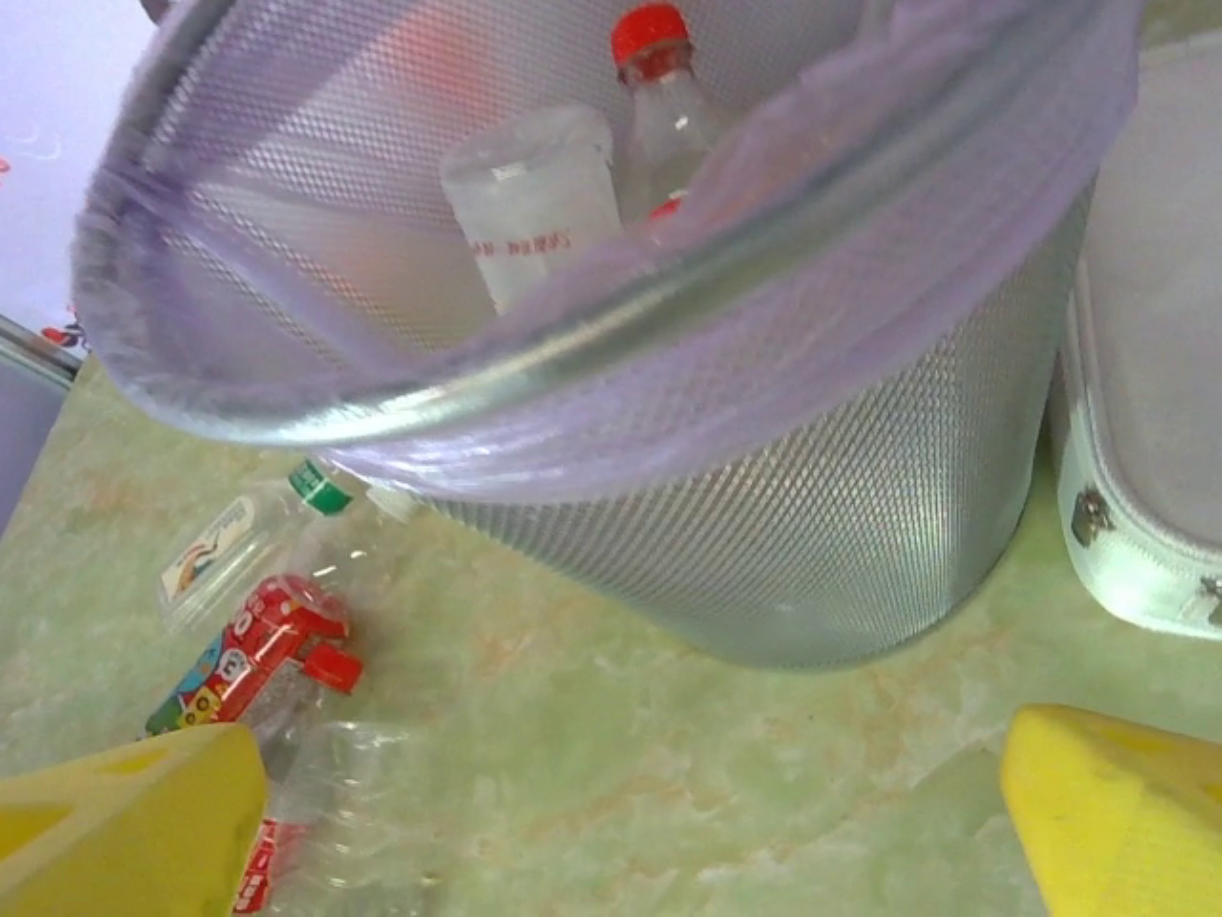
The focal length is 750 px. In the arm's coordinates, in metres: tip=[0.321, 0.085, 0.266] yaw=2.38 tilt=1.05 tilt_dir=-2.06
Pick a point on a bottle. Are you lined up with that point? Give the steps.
Bottle: pixel (214, 568)
Spot straight below the gripper: (907, 858)
Gap right in the picture ≈ -0.363 m
Gap up in the picture ≈ 0.168 m
Picture right, in the arm's axes = (cos(yaw), sin(yaw)) = (cos(2.38), sin(2.38)) = (-0.724, 0.690)
Picture up, in the arm's axes = (-sin(yaw), cos(yaw)) = (-0.690, -0.724)
Move = gap right × picture right + gap up × picture up = -0.363 × (-0.724, 0.690) + 0.168 × (-0.690, -0.724) = (0.147, -0.372) m
Target = tip + move = (0.321, 0.085) + (0.147, -0.372) = (0.468, -0.287) m
Length of the move = √(0.147² + (-0.372)²) = 0.400 m
Lined up (within 0.02 m)? 0.400 ≥ 0.02, so no
